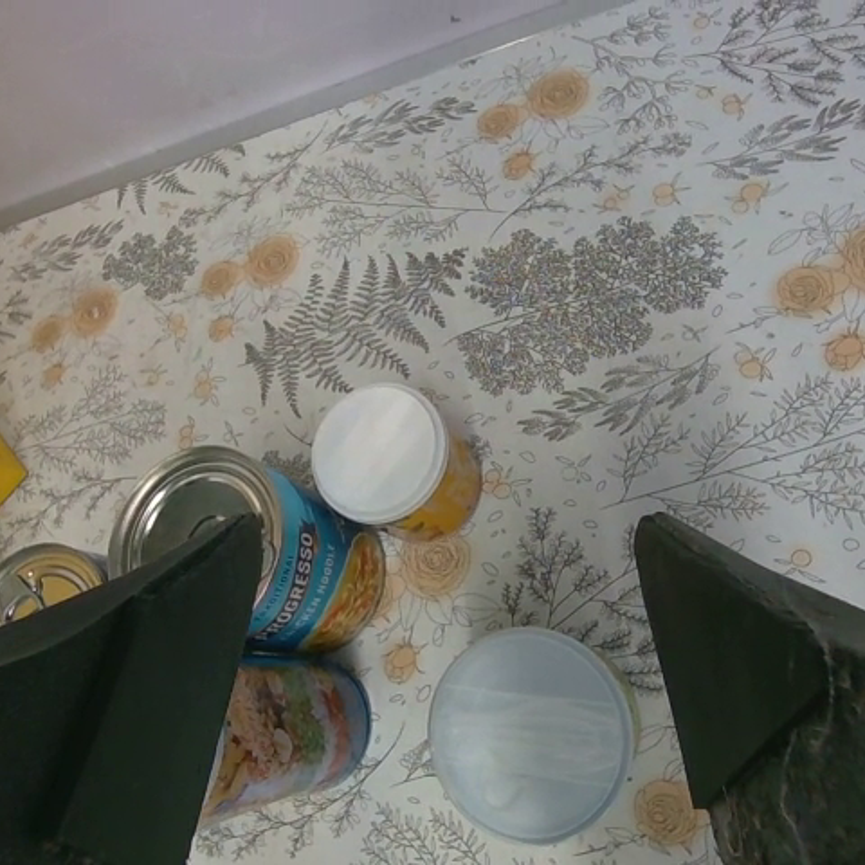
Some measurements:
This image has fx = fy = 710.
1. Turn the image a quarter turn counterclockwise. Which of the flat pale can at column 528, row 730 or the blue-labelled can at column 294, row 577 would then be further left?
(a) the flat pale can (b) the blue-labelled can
(b)
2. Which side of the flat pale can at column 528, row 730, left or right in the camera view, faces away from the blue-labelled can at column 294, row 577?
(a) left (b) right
(b)
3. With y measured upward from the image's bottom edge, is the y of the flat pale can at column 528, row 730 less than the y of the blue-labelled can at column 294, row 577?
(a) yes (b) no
(a)
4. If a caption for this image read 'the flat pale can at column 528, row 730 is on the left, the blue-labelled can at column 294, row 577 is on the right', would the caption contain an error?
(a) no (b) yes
(b)
